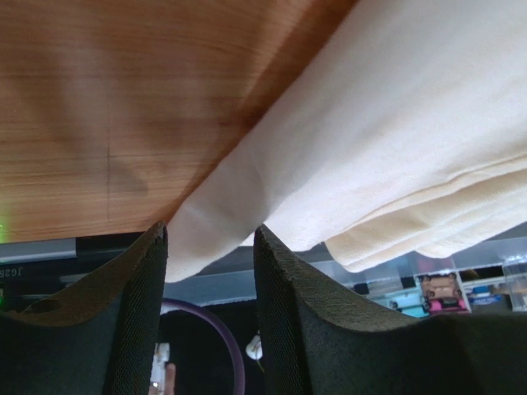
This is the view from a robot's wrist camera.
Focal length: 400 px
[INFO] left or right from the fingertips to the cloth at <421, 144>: right
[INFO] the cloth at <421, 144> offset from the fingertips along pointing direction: 1.7 cm
